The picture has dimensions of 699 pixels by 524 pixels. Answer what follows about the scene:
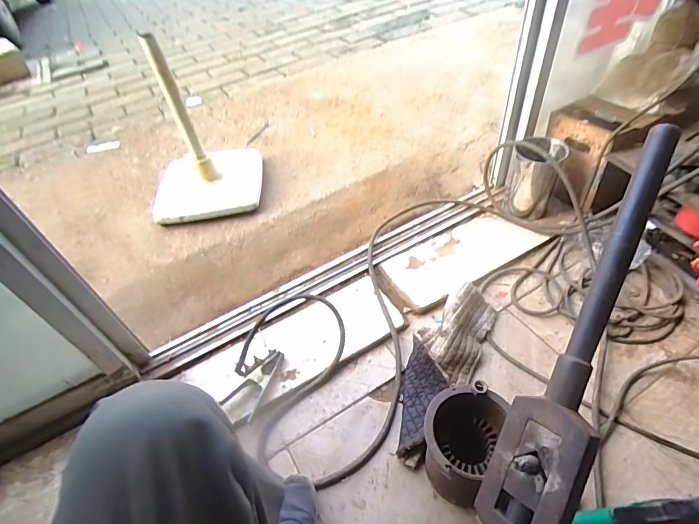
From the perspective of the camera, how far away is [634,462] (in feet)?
2.412

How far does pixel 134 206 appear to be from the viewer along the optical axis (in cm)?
119.1

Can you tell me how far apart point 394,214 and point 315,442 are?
2.248ft

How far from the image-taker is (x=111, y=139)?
1.385 metres

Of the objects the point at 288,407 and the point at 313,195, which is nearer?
the point at 288,407

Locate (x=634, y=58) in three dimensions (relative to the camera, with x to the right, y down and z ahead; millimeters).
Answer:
(774, -552, 1076)

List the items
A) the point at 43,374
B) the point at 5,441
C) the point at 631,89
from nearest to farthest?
the point at 5,441, the point at 631,89, the point at 43,374

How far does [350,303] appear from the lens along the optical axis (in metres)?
1.001

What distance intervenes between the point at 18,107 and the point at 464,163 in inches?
60.73

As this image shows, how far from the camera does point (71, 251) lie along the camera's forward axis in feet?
3.398

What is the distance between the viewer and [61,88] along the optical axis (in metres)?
1.583

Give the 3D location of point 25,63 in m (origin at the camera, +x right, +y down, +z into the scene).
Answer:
(-1.363, -0.835, 1.650)

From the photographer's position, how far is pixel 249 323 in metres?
0.987

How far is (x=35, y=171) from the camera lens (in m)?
1.160

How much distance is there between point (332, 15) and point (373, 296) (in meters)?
2.000

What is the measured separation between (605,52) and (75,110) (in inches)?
78.12

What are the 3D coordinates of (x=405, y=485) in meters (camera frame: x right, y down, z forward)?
(0.104, 0.419, 0.743)

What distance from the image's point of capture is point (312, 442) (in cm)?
80.6

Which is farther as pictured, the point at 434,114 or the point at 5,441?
the point at 434,114

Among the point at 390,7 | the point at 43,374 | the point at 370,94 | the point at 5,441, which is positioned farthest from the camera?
the point at 390,7

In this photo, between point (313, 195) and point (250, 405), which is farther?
point (313, 195)

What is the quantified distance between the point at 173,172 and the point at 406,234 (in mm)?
739

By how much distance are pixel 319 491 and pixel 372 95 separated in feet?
4.706
